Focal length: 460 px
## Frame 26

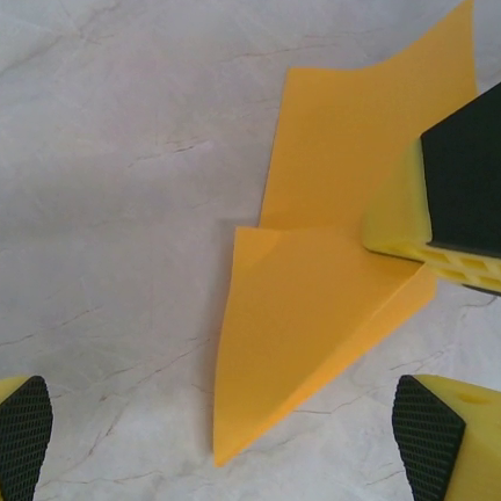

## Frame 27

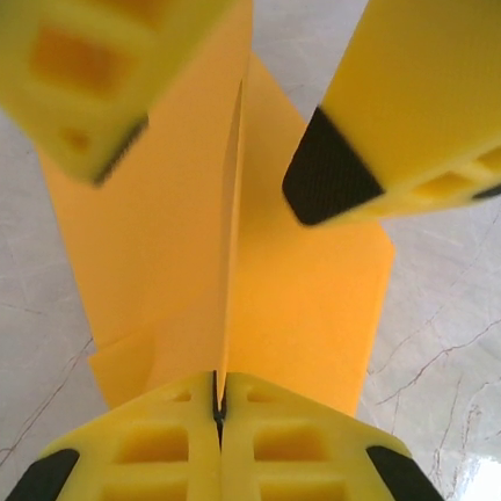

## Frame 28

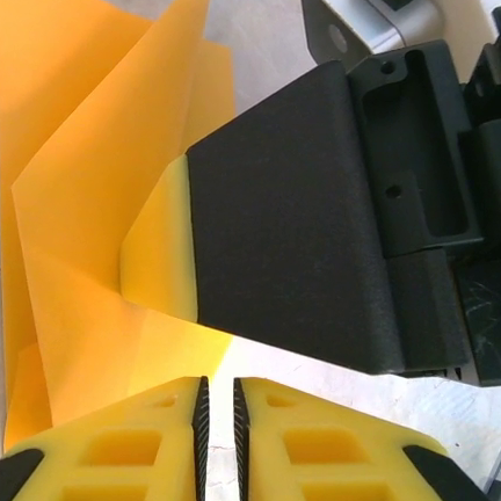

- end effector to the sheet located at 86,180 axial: 5.3 centimetres
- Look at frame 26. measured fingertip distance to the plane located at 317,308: 8.6 centimetres
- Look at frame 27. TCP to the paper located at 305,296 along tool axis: 4.5 centimetres
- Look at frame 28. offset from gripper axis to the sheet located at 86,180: 3.8 centimetres left / 2.8 centimetres up
